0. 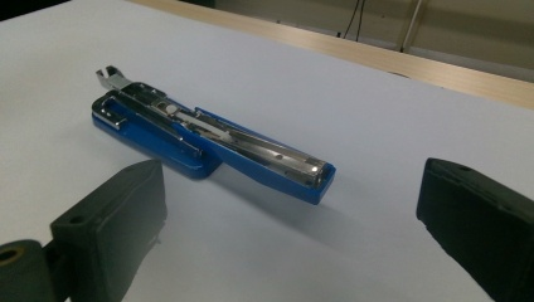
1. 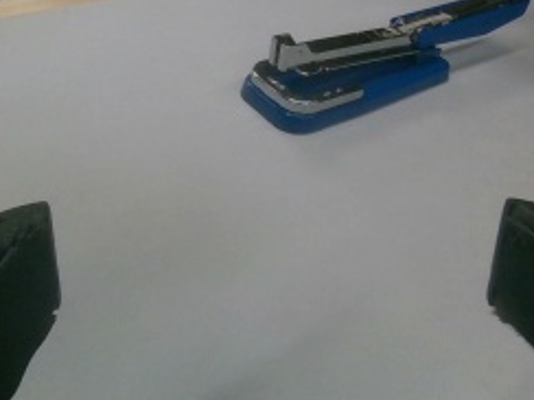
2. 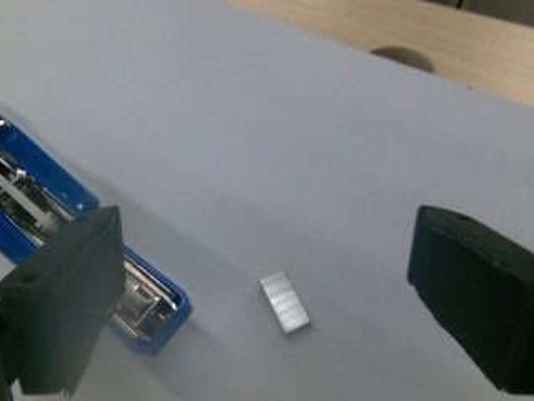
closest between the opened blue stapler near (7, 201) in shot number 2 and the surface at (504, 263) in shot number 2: The surface at (504, 263) in shot number 2.
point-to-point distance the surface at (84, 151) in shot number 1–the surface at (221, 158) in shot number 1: 2.7 inches.
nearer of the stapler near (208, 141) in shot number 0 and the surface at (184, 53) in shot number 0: The stapler near (208, 141) in shot number 0.
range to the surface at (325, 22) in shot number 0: 53.0 inches.
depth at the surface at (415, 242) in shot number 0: 6.4 inches.
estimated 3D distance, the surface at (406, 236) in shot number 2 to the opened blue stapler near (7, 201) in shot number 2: 7.1 inches.
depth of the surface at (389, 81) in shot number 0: 11.1 inches.
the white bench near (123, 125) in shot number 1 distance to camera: 9.7 inches.
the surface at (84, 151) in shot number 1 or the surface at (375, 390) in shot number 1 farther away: The surface at (84, 151) in shot number 1.
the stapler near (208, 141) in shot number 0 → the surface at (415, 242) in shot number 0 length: 5.6 inches.
